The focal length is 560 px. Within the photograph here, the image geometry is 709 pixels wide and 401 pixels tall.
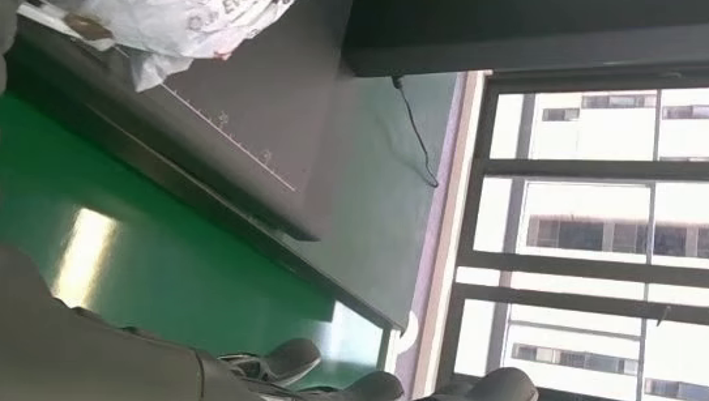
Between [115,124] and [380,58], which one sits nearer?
[115,124]

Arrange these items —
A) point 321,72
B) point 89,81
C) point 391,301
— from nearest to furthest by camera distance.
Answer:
1. point 89,81
2. point 321,72
3. point 391,301

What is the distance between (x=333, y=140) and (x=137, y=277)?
6.62 inches

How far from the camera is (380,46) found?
423 millimetres

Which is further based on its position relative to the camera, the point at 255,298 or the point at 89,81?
the point at 255,298

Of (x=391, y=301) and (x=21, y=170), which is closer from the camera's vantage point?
(x=21, y=170)

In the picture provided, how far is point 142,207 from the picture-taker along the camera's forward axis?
378 mm

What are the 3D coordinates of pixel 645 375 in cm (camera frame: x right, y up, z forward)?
(131.3, -78.7, 240.9)

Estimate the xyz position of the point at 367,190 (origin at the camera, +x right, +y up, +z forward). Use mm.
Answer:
(13, 9, 528)

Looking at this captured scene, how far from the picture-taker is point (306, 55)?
396 mm

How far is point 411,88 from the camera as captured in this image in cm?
57.9

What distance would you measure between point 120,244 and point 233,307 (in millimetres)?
118

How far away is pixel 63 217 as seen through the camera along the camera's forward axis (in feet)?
1.083

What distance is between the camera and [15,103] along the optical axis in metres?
0.304

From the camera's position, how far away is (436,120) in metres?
0.654

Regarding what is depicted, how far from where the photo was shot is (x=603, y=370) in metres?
2.455

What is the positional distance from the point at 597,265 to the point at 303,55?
8.481 ft

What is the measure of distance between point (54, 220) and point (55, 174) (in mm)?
26

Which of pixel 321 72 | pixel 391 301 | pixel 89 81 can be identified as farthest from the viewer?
pixel 391 301

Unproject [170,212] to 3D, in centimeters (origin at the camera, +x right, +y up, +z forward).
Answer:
(-12.7, -0.9, 39.6)

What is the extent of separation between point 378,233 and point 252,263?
0.140 m

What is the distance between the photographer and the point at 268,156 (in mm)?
364

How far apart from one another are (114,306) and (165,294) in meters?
0.040
